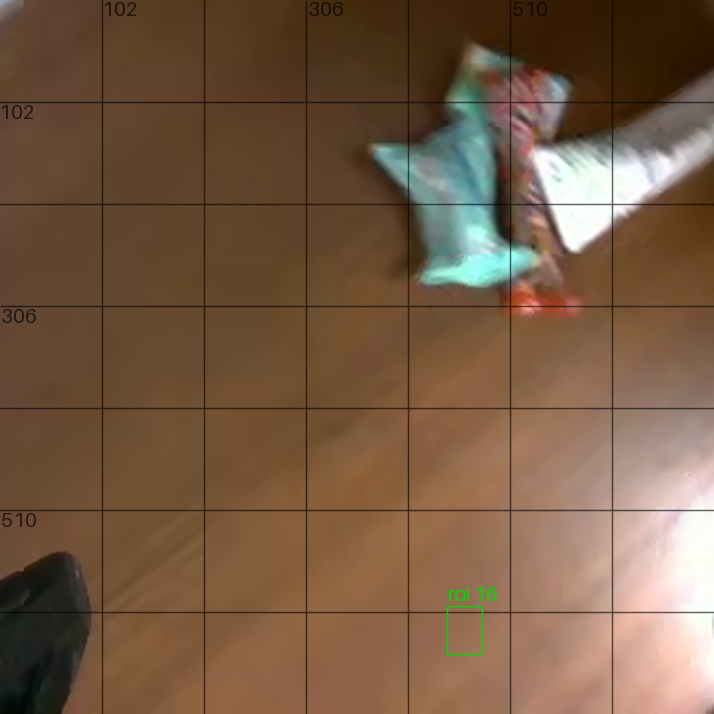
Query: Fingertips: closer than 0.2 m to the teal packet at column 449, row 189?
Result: No
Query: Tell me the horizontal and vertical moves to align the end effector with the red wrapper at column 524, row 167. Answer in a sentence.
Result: In its own frame, the gripper should go toward the red wrapper at column 524, row 167 by 0.086 m right and 0.003 m up.
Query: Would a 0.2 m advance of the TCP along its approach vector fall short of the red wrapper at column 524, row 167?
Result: Yes
